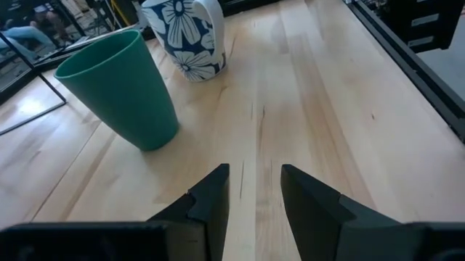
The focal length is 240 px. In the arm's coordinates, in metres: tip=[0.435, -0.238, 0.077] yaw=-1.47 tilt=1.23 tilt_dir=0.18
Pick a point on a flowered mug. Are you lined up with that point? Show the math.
Flowered mug: pixel (186, 21)
Going straight down, the gripper lands at: (271, 238)
Error right in the picture ~ -0.061 m
Error up in the picture ~ 0.206 m
Picture right, in the arm's axes = (cos(yaw), sin(yaw)) = (cos(-1.47), sin(-1.47)) = (0.101, -0.995)
Picture up, in the arm's axes = (-sin(yaw), cos(yaw)) = (0.995, 0.101)
Move = error right * picture right + error up * picture up = -0.061 * (0.101, -0.995) + 0.206 * (0.995, 0.101) = (0.199, 0.082) m
New position = tip + move = (0.435, -0.238) + (0.199, 0.082) = (0.634, -0.156) m
Length of the move = sqrt(0.199**2 + 0.082**2) = 0.215 m
Lined up (within 0.02 m)? 0.215 >= 0.02, so no
